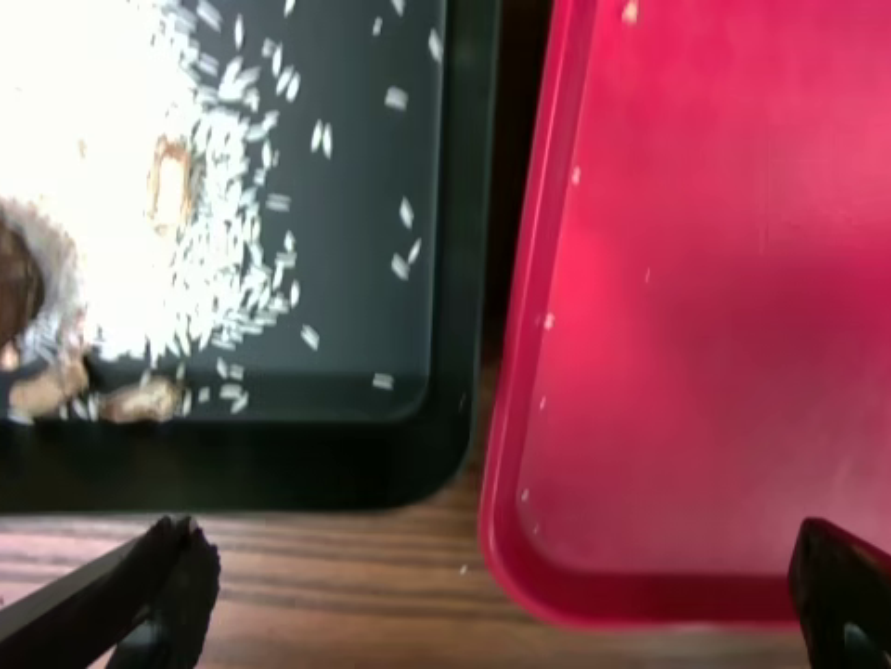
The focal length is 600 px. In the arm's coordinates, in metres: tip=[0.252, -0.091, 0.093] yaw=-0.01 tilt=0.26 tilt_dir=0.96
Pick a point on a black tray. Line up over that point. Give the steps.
Black tray: pixel (364, 448)
Spot straight below the gripper: (462, 399)
Offset right in the picture ~ -0.028 m
Offset up in the picture ~ -0.023 m
Picture right, in the arm's axes = (cos(yaw), sin(yaw)) = (cos(-0.01), sin(-0.01)) = (1.000, -0.010)
Picture up, in the arm's axes = (-sin(yaw), cos(yaw)) = (0.010, 1.000)
Move = offset right * picture right + offset up * picture up = -0.028 * (1.000, -0.010) + (-0.023) * (0.010, 1.000) = (-0.028, -0.023) m
Target = tip + move = (0.252, -0.091) + (-0.028, -0.023) = (0.224, -0.114) m
Distance to move = sqrt((-0.028)**2 + (-0.023)**2) = 0.036 m
Lined up to begin with (within 0.02 m)? 0.036 >= 0.02, so no
